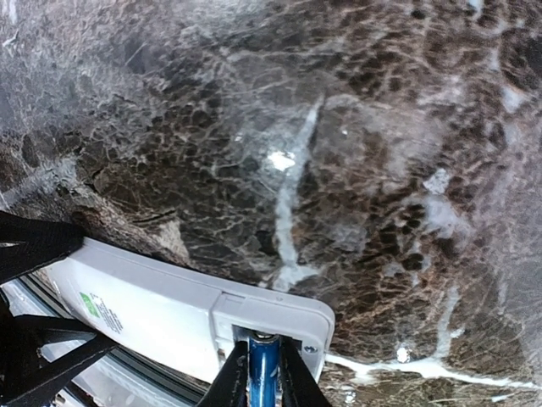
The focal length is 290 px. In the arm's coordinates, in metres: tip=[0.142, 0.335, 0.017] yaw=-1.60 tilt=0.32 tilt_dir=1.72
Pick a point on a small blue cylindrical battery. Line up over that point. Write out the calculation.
Small blue cylindrical battery: pixel (262, 345)
Spot straight below the gripper: (264, 351)
Offset right in the picture ≈ 0.002 m
Offset up in the picture ≈ 0.013 m
Picture right, in the arm's axes = (cos(yaw), sin(yaw)) = (cos(-1.60), sin(-1.60)) = (-0.029, -1.000)
Picture up, in the arm's axes = (-sin(yaw), cos(yaw)) = (1.000, -0.029)
Move = offset right × picture right + offset up × picture up = 0.002 × (-0.029, -1.000) + 0.013 × (1.000, -0.029) = (0.013, -0.002) m
Target = tip + move = (0.142, 0.335) + (0.013, -0.002) = (0.155, 0.333) m
Length of the move = √(0.013² + (-0.002)²) = 0.013 m
Lined up before the move (within 0.02 m)? 0.013 < 0.02, so yes
